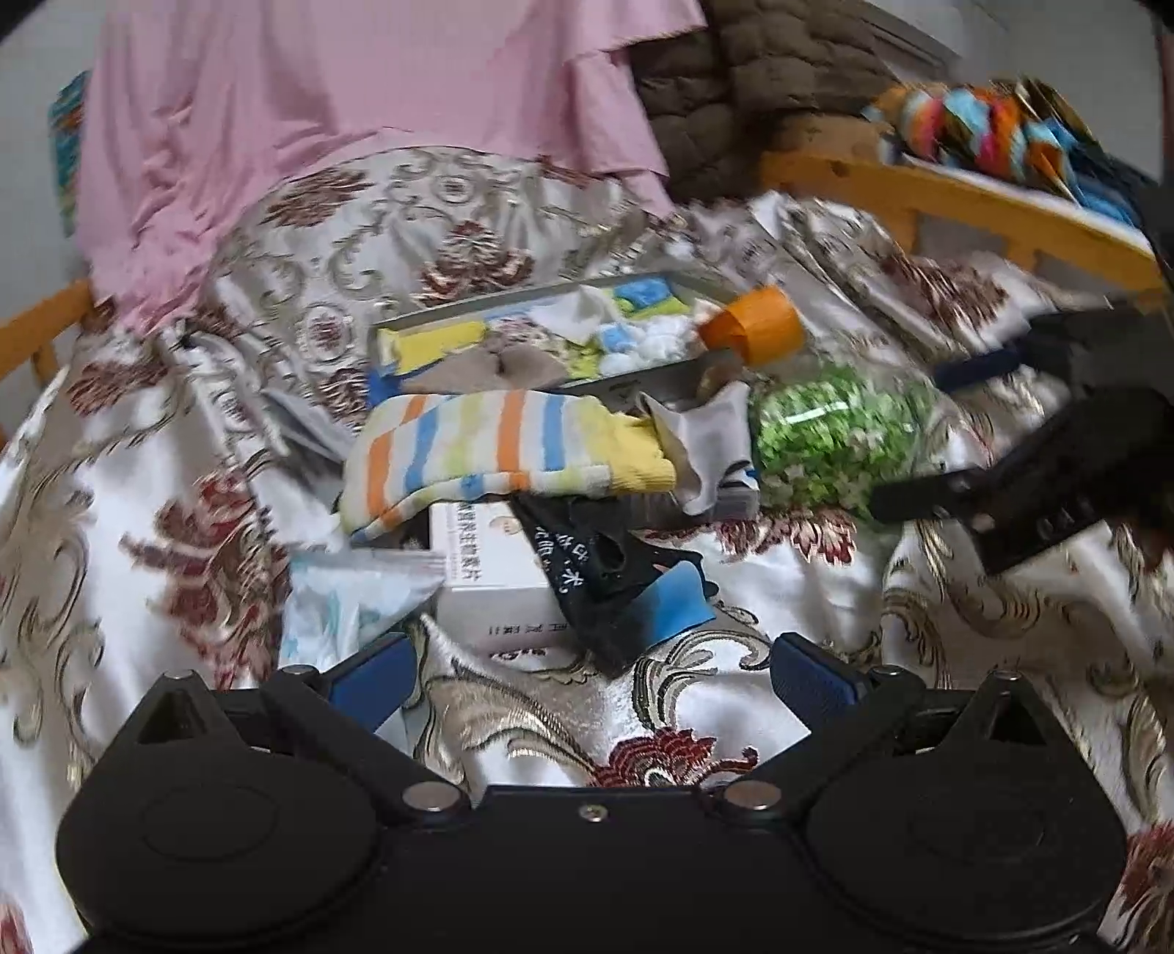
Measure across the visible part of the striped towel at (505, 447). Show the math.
Actual size ≈ 16.9 cm
Endpoints: (344, 475), (649, 423)
Apparent size = √((649 − 344)² + (475 − 423)²) = 309 px
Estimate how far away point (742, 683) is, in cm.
19.0
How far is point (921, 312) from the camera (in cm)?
44.5
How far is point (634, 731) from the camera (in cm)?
17.3
